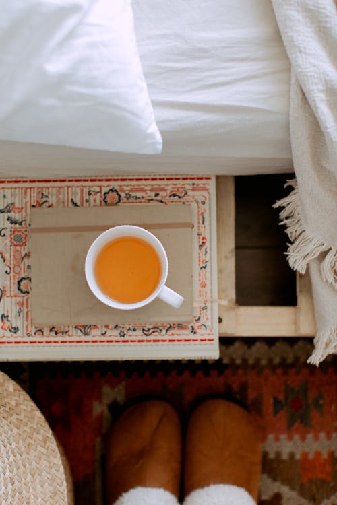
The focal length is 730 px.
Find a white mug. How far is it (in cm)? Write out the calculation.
Pixel: (157, 248)
Edges: (94, 241), (180, 304)
Span in the image = √((180 − 94)² + (304 − 241)²) = 107 px
True span ≈ 11.4 cm
Distance = focal length × true span / span in the image = 730 × 11.4 / 107 = 77.8 cm
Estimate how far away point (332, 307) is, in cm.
81.7
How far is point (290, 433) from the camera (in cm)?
104.5
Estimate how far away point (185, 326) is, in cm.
82.0
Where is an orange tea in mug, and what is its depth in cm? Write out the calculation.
Pixel: (127, 269)
Edges: (106, 244), (149, 295)
Span in the image = √((149 − 106)² + (295 − 244)²) = 67 px
True span ≈ 7.3 cm
Distance = focal length × true span / span in the image = 730 × 7.3 / 67 = 79.5 cm
